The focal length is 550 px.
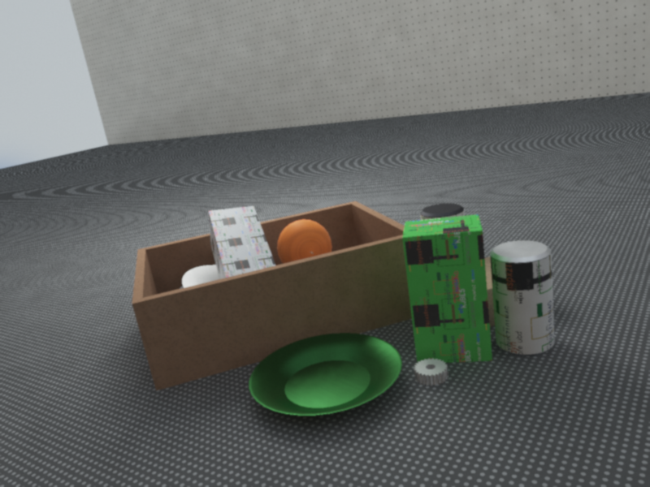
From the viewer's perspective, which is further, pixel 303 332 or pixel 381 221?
pixel 381 221

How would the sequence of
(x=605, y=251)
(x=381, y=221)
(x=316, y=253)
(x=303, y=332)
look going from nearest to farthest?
1. (x=303, y=332)
2. (x=316, y=253)
3. (x=381, y=221)
4. (x=605, y=251)

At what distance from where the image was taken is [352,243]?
0.997 meters

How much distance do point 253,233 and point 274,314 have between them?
5.93 inches

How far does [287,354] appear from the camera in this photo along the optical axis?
2.299 ft

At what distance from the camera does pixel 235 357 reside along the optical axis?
71.8 cm

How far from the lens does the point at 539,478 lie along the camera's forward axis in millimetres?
461

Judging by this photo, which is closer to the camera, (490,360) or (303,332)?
(490,360)

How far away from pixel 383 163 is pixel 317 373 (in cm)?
144.0

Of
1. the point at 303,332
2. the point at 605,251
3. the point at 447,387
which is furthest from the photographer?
the point at 605,251

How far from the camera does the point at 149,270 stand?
2.899 feet

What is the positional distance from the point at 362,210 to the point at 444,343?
336 millimetres

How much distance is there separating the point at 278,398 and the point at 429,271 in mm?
221

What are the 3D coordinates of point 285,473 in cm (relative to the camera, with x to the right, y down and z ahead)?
(-3.7, 21.4, 51.4)

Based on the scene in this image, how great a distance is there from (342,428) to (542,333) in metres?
0.253

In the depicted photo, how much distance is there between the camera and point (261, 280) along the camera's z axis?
702mm

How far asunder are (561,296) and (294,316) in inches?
14.67

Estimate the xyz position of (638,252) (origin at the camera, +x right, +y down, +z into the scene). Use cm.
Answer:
(49.6, 1.5, 87.9)

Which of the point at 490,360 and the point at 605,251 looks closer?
the point at 490,360

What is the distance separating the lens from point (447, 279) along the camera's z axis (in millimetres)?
621

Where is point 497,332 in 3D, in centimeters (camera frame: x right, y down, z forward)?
(20.5, 10.6, 65.8)

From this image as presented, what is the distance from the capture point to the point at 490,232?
1.087 metres

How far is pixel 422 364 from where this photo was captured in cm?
63.6
